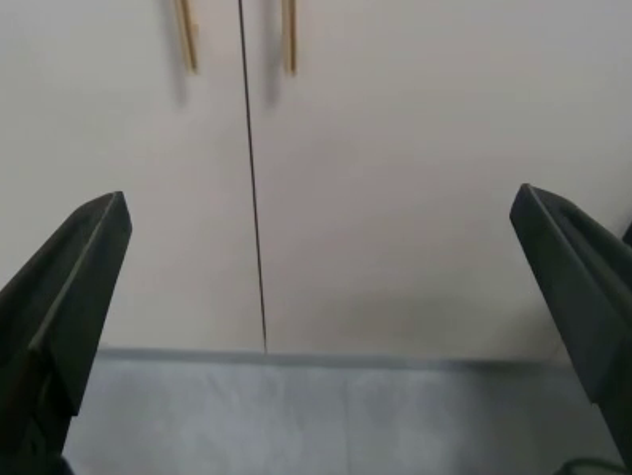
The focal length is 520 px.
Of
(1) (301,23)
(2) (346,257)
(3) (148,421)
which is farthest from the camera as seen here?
(3) (148,421)

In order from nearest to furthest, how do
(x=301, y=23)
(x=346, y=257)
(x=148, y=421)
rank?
(x=301, y=23) < (x=346, y=257) < (x=148, y=421)

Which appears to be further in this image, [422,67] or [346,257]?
[346,257]

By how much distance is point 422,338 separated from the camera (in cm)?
68.1

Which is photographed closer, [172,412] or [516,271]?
[516,271]

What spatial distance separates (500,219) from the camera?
535 millimetres

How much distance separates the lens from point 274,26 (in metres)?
0.382

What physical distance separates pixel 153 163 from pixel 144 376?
0.408m

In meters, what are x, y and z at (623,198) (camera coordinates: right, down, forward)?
(0.299, -0.038, 0.523)

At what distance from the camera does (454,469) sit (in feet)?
2.289

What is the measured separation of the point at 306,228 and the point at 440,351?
297 millimetres

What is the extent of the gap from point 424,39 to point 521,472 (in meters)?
0.580

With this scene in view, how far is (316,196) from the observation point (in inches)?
19.72

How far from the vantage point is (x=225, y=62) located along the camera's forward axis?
0.399 meters

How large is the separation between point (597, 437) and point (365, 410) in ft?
1.050

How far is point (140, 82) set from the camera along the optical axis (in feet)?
1.337

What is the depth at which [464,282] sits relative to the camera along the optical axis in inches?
23.71

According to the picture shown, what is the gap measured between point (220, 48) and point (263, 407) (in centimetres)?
51.5

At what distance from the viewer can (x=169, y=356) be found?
77.3cm

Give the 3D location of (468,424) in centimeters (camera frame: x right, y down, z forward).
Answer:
(21.0, 25.8, 73.5)

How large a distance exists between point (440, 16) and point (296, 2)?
10.6 cm

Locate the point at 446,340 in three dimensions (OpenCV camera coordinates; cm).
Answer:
(16.8, 13.2, 68.7)

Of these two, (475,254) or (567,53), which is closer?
(567,53)
